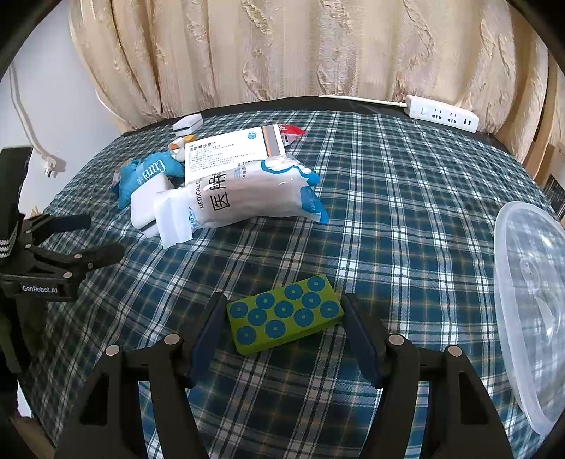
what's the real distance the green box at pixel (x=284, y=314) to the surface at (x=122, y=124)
About 30.9 in
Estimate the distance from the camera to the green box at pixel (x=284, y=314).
About 4.3 in
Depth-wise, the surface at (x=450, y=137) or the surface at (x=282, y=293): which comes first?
The surface at (x=282, y=293)
